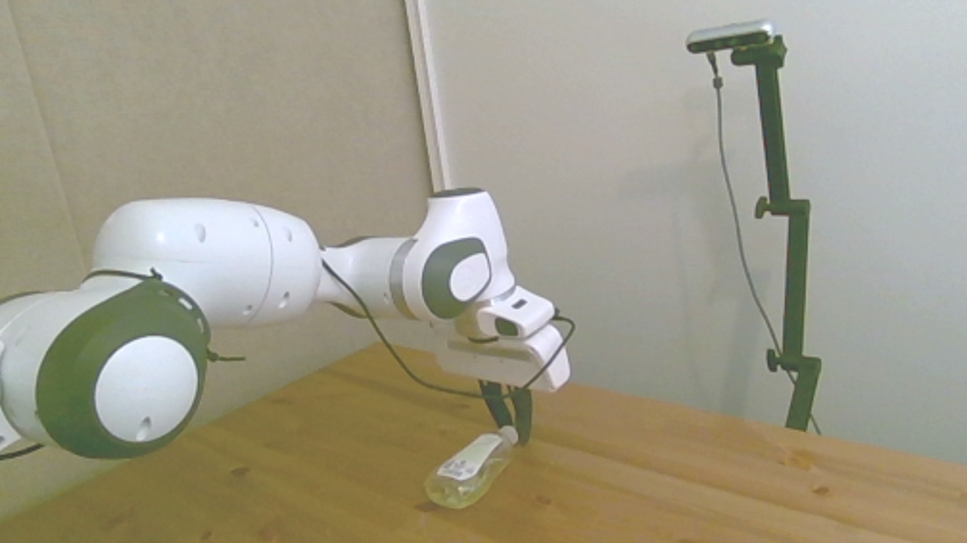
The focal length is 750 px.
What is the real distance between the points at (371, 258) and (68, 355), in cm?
41.8
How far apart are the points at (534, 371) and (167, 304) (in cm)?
48.9
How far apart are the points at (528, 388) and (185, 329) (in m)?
0.524
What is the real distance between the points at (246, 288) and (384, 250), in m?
0.263
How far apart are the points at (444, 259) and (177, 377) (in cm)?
35.8
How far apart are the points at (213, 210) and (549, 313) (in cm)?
43.2
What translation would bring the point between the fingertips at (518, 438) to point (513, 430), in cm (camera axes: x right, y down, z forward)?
-0.7, -0.8, 1.1
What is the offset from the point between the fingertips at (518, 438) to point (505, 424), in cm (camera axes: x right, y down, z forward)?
-1.8, -1.8, -0.1
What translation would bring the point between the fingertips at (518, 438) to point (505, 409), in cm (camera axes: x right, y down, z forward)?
-1.8, -3.9, -0.3
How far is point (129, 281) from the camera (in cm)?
53.4
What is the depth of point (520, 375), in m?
0.925
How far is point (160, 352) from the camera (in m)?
0.484
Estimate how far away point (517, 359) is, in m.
0.919
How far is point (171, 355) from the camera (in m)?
0.491
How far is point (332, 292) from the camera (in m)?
0.836
